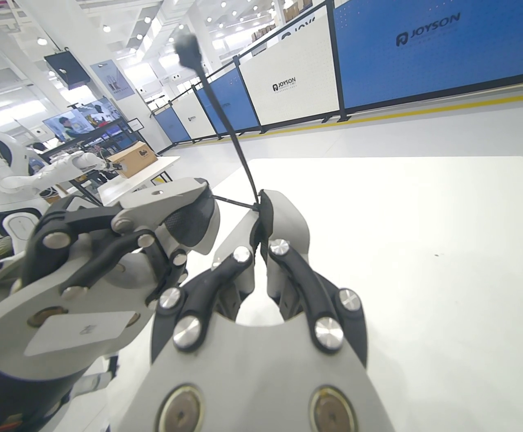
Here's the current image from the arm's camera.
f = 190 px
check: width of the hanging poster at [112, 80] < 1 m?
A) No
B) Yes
B
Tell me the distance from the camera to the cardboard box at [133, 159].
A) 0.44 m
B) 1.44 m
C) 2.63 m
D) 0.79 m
B
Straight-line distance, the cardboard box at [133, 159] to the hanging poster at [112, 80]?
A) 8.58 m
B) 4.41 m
B
